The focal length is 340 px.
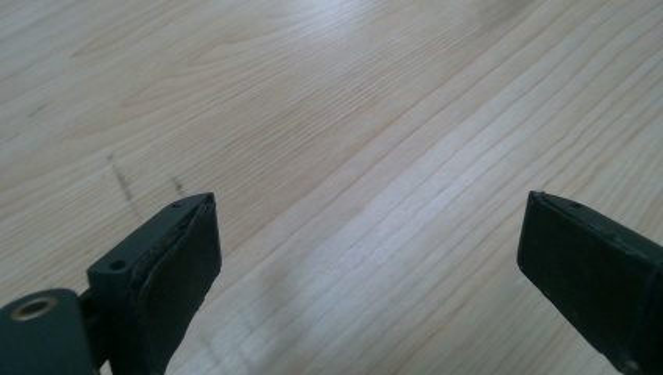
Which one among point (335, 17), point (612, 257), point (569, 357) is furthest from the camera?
point (335, 17)

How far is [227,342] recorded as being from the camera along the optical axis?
0.12m

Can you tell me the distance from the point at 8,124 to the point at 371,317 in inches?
8.28

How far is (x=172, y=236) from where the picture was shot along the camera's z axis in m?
0.07

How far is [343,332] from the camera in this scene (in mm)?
123

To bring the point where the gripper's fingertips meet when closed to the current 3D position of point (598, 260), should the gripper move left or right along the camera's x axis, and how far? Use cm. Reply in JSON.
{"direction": "right", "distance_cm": 4.5}

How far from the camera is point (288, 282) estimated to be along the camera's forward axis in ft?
0.44

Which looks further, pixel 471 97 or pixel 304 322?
pixel 471 97

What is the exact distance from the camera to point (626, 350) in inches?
2.56

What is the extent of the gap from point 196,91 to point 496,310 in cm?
17.2

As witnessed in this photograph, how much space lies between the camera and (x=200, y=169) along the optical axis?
15.8 centimetres

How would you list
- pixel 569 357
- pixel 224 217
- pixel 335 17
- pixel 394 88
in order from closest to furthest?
pixel 569 357
pixel 224 217
pixel 394 88
pixel 335 17

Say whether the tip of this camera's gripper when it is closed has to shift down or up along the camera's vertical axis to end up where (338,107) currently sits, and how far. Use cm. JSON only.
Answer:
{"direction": "up", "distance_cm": 4.7}

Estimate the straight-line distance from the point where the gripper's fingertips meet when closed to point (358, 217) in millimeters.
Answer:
28

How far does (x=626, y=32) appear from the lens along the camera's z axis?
0.17 m

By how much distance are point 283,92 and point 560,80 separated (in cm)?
13.5

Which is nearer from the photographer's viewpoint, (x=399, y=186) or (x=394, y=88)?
(x=399, y=186)

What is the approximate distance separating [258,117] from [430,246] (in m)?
0.10

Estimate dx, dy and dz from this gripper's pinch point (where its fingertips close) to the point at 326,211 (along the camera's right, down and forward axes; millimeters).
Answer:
(-12, 3, 30)

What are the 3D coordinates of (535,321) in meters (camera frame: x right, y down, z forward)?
(0.072, 0.047, 0.119)

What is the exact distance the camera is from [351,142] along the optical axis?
0.515ft

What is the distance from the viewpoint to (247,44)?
189 mm

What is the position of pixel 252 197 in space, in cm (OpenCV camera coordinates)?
(-3.5, 0.4, 15.0)

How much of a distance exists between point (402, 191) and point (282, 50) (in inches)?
4.09

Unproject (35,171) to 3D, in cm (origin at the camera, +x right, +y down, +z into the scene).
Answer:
(-14.6, -0.8, 16.6)

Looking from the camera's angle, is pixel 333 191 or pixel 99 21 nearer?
pixel 333 191

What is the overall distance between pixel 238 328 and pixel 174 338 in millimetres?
61
